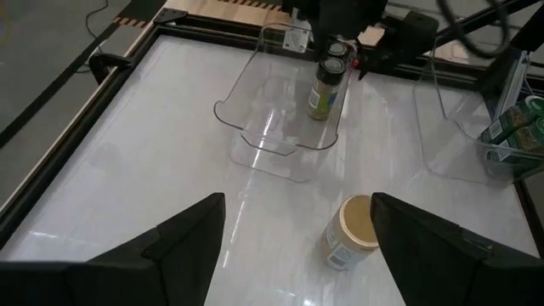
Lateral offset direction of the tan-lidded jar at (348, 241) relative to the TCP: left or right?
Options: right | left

right

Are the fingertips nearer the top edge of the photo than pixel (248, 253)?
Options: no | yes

yes

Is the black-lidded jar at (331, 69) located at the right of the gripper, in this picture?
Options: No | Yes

Yes

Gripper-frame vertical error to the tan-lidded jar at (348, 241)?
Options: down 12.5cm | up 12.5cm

down 12.5cm

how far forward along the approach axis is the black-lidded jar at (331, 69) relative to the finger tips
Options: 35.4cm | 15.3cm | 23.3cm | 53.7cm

35.4cm

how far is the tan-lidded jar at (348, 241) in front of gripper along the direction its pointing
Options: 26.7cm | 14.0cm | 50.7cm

14.0cm

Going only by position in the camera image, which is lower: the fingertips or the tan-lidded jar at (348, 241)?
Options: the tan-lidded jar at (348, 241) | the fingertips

the tan-lidded jar at (348, 241)

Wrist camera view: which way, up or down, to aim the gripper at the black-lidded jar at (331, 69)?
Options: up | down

up

